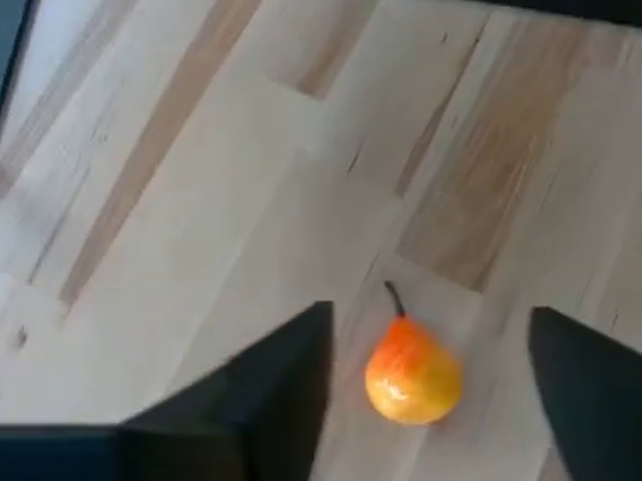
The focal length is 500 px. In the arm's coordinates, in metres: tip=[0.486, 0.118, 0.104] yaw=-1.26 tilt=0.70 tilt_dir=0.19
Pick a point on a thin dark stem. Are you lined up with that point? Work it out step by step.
Thin dark stem: at (396, 299)
Where the gripper would land if lowered vertically: (405, 367)
Gap right in the image ≈ -0.001 m
Gap up in the image ≈ 0.027 m
Image right, in the arm's axes = (cos(yaw), sin(yaw)) = (cos(-1.26), sin(-1.26)) = (0.306, -0.952)
Image up, in the arm's axes = (-sin(yaw), cos(yaw)) = (0.952, 0.306)
Move = gap right × image right + gap up × image up = -0.001 × (0.306, -0.952) + 0.027 × (0.952, 0.306) = (0.025, 0.009) m
New position = tip + move = (0.486, 0.118) + (0.025, 0.009) = (0.511, 0.127) m
Length of the move = √(0.025² + 0.009²) = 0.027 m
Lined up (within 0.02 m)? 0.027 ≥ 0.02, so no
